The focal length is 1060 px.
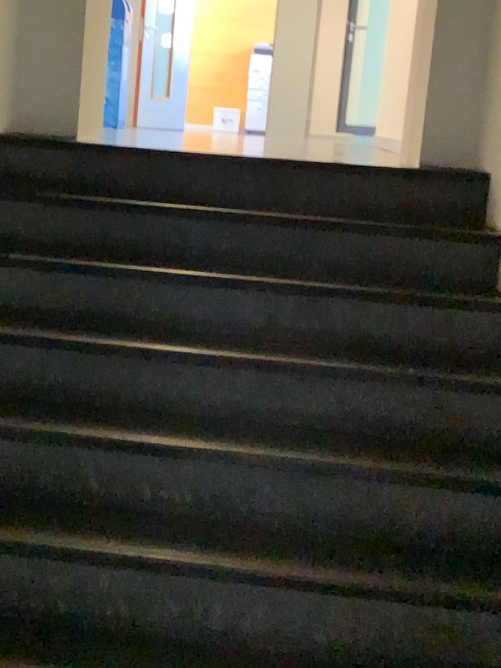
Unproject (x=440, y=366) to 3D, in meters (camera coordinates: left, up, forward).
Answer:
(-0.51, -0.08, 2.94)

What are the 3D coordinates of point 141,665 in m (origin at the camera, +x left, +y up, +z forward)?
(0.23, -0.68, 2.24)

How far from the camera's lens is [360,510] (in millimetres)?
2560

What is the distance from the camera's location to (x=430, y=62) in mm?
3910

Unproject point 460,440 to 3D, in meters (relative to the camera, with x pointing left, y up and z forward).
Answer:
(-0.52, -0.26, 2.74)

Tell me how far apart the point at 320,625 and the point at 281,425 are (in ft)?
1.81

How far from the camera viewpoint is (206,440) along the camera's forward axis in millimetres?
2649

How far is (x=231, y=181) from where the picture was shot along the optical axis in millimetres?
3454

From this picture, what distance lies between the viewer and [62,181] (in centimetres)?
346

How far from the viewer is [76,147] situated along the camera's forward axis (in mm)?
3572

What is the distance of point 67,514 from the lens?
2506 millimetres

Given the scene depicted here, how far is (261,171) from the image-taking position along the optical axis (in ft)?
11.4

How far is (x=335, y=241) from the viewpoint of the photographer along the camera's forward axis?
329 centimetres
